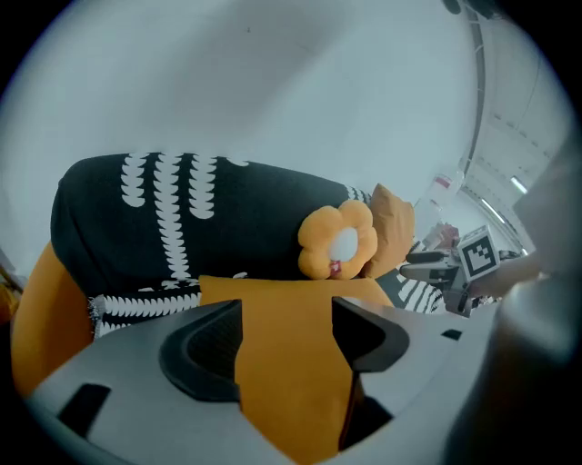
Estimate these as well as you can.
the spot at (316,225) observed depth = 346 millimeters
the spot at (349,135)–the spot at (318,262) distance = 392 millimeters
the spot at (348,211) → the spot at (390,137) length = 394 millimeters
